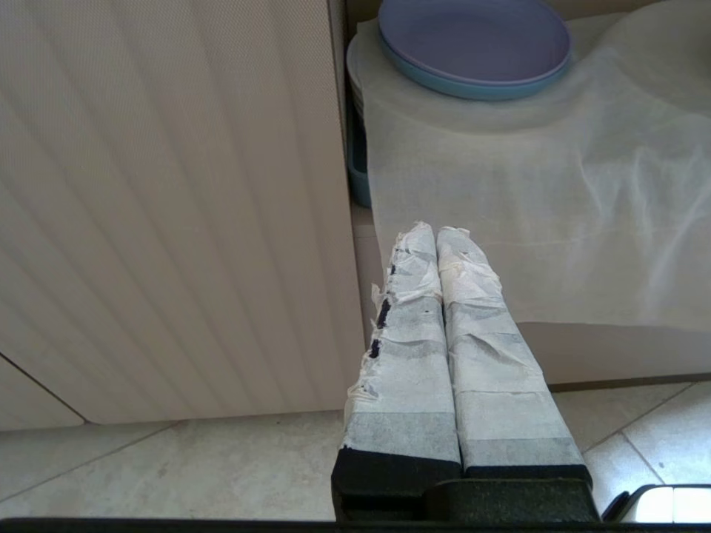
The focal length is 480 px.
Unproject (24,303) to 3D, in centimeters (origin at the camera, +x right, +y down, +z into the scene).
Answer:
(-31.9, 3.6, 49.5)

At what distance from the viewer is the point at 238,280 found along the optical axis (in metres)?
0.466

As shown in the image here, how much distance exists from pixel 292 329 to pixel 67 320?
226mm

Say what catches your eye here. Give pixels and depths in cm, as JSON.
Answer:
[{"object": "ribbed cupboard door", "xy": [128, 200], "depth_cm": 39.1}]

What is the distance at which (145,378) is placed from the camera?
614mm

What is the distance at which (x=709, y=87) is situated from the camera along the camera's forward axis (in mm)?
448

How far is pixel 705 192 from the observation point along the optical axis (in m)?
0.413

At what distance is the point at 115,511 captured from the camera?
679mm

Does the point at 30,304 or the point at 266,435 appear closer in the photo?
the point at 30,304

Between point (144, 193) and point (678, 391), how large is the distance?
79.9 centimetres

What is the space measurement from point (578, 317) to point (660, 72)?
26.6 cm

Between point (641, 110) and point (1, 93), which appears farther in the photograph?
point (641, 110)

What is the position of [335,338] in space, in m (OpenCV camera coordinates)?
(-0.022, 0.082, 0.552)

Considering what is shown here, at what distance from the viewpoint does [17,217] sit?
40.4cm

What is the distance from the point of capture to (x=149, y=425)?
0.748 meters

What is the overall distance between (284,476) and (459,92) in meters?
0.548

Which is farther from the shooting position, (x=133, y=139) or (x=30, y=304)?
(x=30, y=304)

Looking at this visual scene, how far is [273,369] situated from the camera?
1.975 ft
